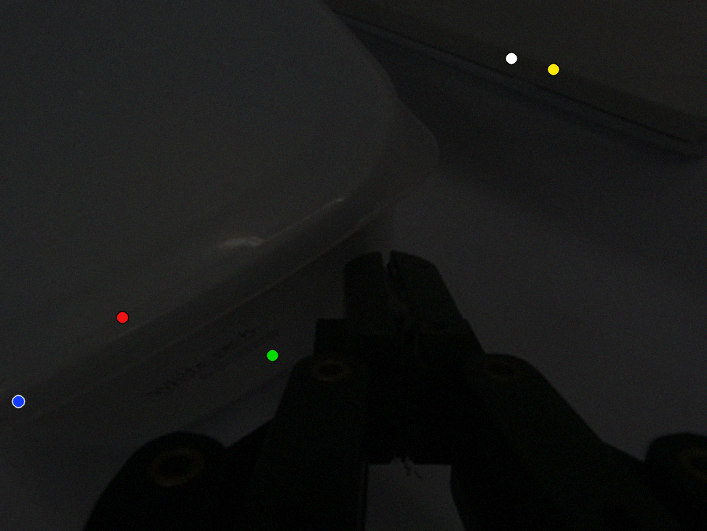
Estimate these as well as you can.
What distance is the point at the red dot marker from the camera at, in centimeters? Roughly 8.1 cm.
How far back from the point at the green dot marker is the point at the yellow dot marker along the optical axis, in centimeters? It's 2.8 cm deeper.
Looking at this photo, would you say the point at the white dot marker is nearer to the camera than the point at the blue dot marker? no
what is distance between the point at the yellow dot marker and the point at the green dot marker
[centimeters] ~12.5 cm
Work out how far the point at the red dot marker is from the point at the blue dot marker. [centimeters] ~2.1 cm
